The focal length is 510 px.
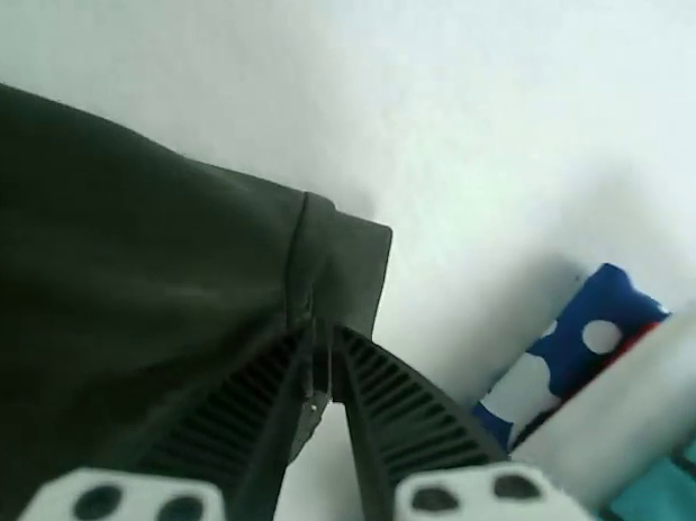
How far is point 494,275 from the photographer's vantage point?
0.488 feet

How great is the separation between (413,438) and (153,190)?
91mm

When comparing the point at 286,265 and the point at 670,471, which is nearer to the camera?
the point at 670,471

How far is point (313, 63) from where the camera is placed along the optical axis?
0.130 meters

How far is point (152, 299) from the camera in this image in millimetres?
140

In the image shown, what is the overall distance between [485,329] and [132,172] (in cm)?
10.9

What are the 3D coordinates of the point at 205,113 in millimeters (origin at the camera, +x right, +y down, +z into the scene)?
(-37, -38, 132)

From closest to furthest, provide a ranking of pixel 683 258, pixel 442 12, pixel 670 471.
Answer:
pixel 670 471 → pixel 442 12 → pixel 683 258

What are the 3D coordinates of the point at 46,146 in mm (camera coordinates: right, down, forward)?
(-76, -29, 130)

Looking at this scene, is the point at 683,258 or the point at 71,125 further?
the point at 683,258

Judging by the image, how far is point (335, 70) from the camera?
13.1 centimetres

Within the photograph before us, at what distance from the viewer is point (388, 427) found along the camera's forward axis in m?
0.093

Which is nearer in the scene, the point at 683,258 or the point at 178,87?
the point at 178,87

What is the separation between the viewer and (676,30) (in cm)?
13.2

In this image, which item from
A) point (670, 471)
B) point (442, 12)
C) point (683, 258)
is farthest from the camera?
point (683, 258)

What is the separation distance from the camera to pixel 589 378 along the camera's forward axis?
13.7cm

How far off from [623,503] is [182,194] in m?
0.127

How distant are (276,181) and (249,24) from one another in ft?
0.128

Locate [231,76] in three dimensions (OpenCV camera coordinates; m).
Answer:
(-0.030, -0.047, 0.130)

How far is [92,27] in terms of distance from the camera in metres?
0.125

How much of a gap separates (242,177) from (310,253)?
27mm

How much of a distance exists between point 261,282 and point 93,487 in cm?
7.3

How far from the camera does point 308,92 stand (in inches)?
5.19
